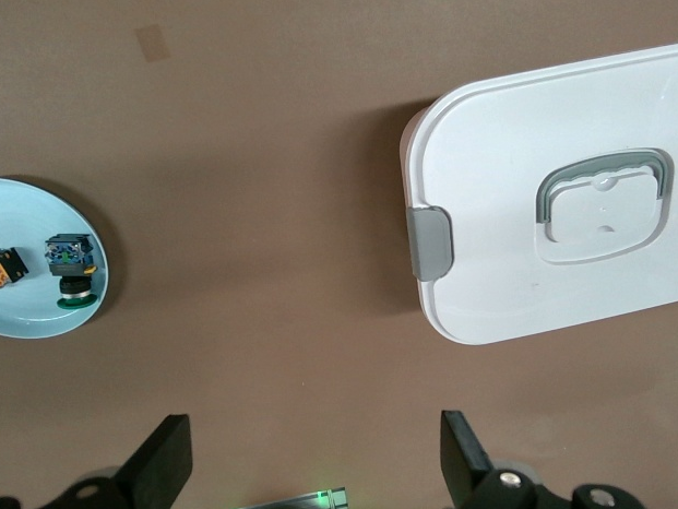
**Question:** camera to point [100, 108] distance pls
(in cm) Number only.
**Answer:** 42.6

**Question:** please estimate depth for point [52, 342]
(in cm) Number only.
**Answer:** 50.9

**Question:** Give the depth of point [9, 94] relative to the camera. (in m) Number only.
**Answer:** 0.413

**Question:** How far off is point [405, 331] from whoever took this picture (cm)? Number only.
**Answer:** 56.0

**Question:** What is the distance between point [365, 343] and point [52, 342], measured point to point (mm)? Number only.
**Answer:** 383

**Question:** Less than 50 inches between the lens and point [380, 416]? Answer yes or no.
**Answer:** Yes

